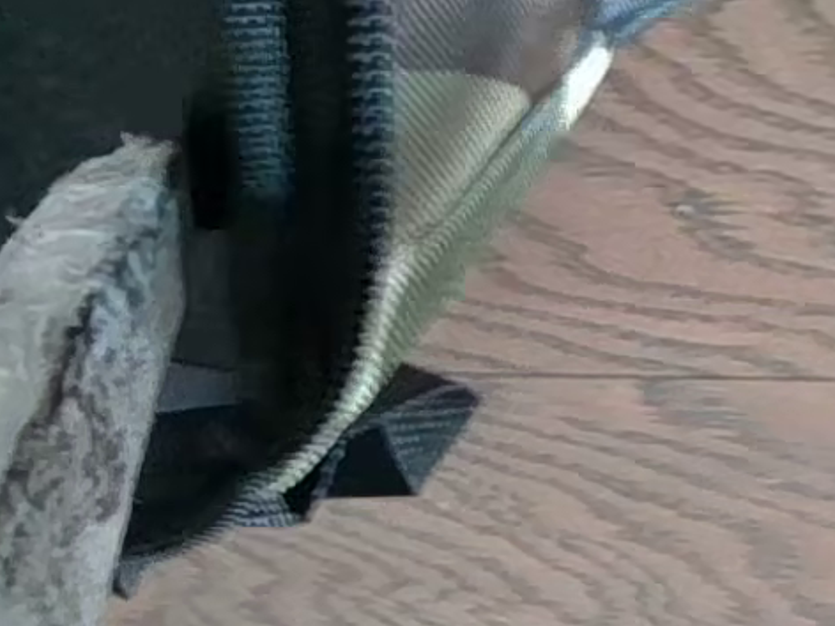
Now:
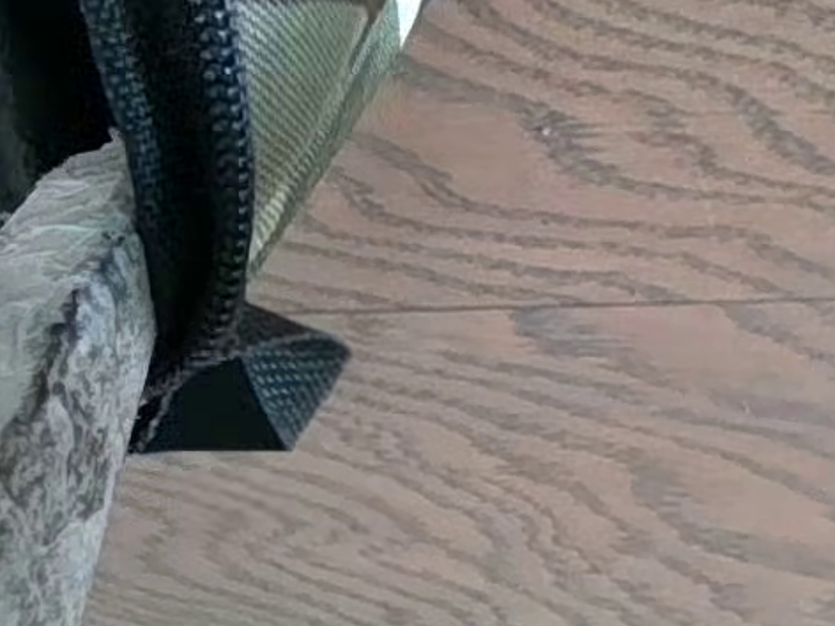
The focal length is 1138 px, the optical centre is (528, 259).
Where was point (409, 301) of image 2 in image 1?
[536, 367]
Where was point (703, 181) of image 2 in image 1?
out of view
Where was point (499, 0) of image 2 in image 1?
[645, 81]
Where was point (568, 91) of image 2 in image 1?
[708, 169]
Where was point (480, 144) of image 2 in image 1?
[617, 217]
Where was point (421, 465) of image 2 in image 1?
[536, 528]
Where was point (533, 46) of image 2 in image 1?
[676, 125]
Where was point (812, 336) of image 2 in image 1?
out of view
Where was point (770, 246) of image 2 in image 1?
out of view
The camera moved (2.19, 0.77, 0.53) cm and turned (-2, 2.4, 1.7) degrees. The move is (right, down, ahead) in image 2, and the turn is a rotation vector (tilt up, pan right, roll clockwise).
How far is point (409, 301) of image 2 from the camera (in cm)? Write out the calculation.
Match in image 1: (536, 367)
Lens distortion: small
With the camera's turn undone = (536, 367) rotated by (2, -2.4, -1.7) degrees = (491, 328)
Shift in x = 491 - 409 = 82 px
Pixels from centre = 491 - 528 = -37 px
Depth = (focal length × move right - pixels from centre × move ahead) / shift = (1138 × 2.19 - (-37) × 0.53) / 82 = (2492.22 - (-19.61)) / 82 = 2511.83 / 82 = 30.6 cm
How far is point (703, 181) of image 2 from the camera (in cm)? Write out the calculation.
Match in image 1: out of view, so can't triangulate
Estimated depth ≈ 27.8 cm
